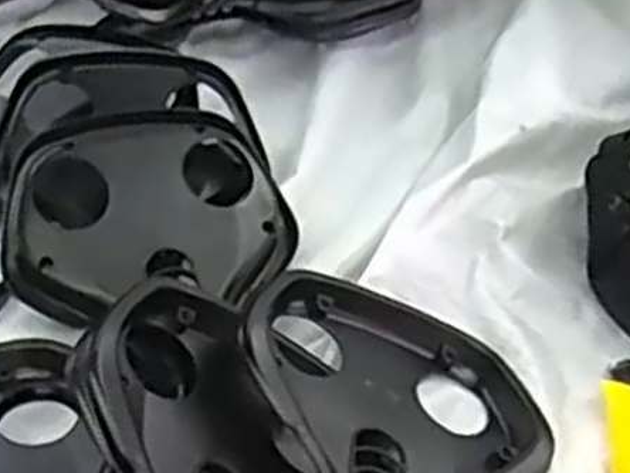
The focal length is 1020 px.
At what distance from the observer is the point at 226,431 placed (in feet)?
1.669

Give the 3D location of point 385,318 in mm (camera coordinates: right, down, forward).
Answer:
(40, 48, 588)

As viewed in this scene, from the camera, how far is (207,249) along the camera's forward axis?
0.600m

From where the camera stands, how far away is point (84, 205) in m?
0.628

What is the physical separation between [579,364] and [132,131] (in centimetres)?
29.6

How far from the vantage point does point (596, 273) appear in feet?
2.012

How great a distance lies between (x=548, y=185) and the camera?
0.693 metres

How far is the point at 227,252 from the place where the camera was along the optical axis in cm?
60.3

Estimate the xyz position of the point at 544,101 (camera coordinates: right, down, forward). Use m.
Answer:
(0.146, -0.085, 0.686)

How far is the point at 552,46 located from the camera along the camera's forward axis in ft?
2.346

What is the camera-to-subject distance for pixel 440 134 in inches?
27.65

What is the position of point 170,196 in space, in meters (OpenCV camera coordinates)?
(-0.085, -0.023, 0.602)

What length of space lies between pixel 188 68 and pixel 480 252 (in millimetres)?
224

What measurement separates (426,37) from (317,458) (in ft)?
1.254

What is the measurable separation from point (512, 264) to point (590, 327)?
5.9cm

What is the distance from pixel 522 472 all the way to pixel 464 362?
3.26 inches

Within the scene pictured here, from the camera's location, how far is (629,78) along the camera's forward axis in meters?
0.742

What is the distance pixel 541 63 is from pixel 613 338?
196 mm
